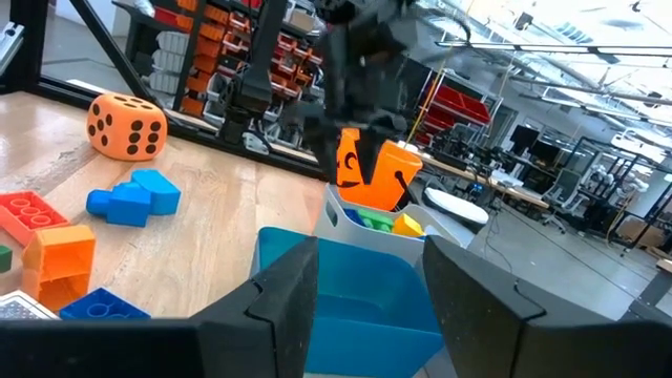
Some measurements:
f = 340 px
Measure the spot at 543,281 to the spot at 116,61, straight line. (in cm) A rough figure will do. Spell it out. three hundred fifty-two centimetres
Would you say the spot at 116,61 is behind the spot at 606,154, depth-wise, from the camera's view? no
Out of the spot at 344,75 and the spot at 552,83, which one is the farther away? the spot at 552,83
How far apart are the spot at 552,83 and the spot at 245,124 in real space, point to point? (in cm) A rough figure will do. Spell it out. five hundred sixteen centimetres
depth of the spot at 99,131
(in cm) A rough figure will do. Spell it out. forty-seven centimetres
